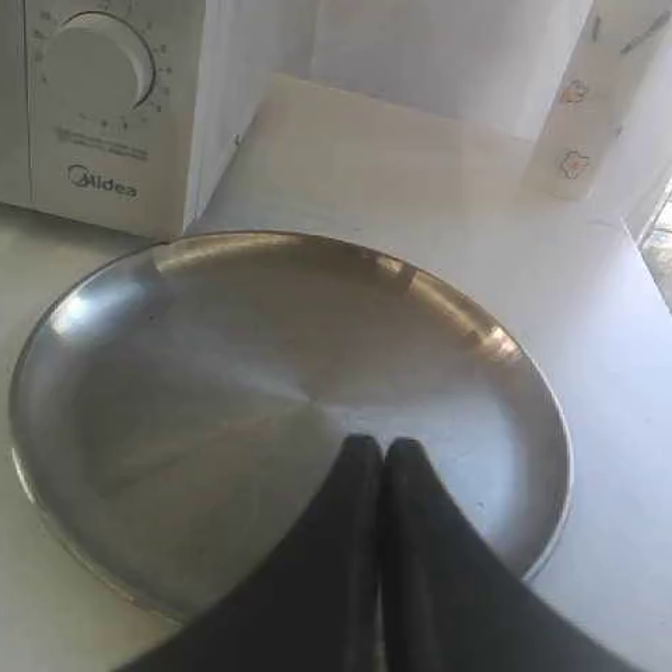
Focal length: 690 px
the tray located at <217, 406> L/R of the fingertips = Left.
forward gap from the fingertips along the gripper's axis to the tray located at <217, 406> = 20 cm.
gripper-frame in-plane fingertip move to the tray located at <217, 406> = 8 cm left, 9 cm down.
